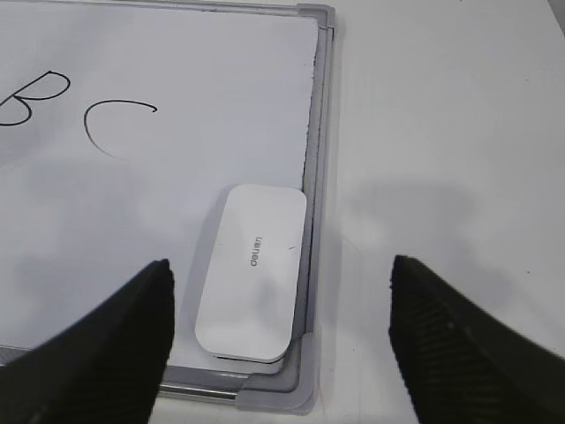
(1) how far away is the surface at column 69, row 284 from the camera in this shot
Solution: About 30.9 centimeters.
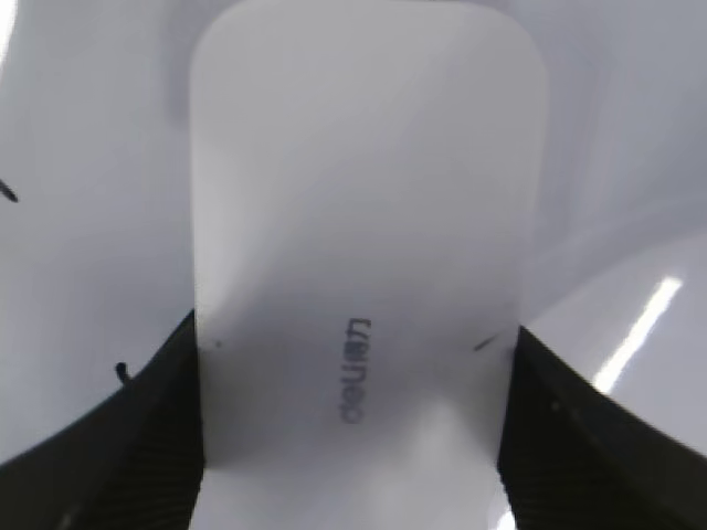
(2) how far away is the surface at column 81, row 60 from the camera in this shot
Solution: About 11.1 centimeters.
